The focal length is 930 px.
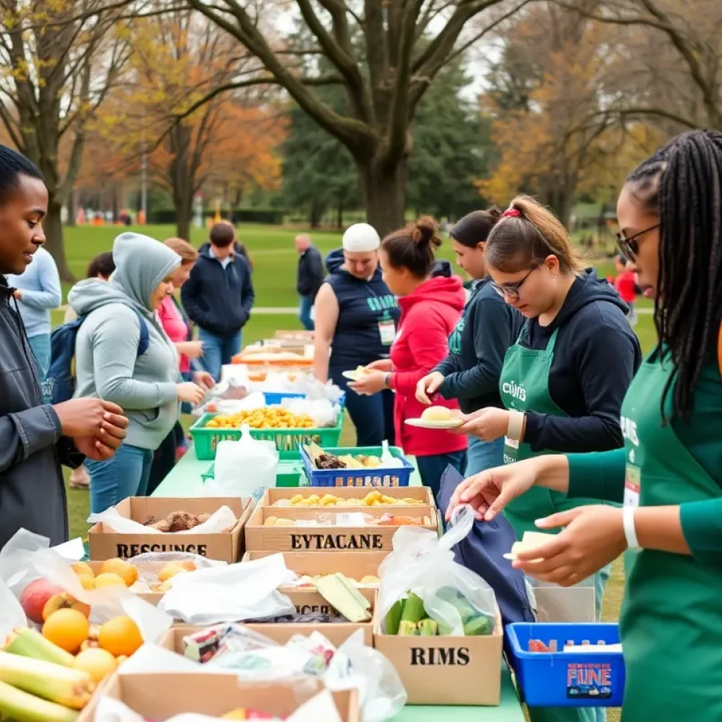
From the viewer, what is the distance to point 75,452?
2840 mm

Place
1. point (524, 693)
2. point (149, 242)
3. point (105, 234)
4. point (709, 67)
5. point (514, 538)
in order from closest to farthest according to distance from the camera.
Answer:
point (524, 693) → point (514, 538) → point (149, 242) → point (709, 67) → point (105, 234)

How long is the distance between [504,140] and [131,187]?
39.4 meters

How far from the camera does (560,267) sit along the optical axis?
9.57ft

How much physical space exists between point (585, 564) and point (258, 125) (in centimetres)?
3672

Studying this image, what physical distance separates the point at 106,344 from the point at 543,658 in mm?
2538

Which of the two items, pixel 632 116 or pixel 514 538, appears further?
pixel 632 116

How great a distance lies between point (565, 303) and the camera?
2872mm

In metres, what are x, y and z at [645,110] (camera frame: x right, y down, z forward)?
(6.03, -5.30, 19.75)

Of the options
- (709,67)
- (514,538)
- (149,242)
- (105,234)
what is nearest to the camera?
(514,538)

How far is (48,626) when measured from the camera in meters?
1.99

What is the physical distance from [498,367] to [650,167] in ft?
7.22

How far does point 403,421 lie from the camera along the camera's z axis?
485 cm

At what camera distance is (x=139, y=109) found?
76.9 feet

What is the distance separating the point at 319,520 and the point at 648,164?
174 centimetres

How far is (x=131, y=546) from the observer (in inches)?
109

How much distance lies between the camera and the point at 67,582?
7.05ft

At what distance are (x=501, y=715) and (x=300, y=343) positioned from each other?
6.61 metres

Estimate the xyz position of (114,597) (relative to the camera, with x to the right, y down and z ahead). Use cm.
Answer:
(-54, 52, 206)

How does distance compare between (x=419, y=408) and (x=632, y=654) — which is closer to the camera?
(x=632, y=654)

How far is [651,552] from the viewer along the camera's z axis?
5.73ft

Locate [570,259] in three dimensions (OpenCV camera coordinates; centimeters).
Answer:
(66, -32, 295)

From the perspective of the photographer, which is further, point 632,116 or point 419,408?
point 632,116
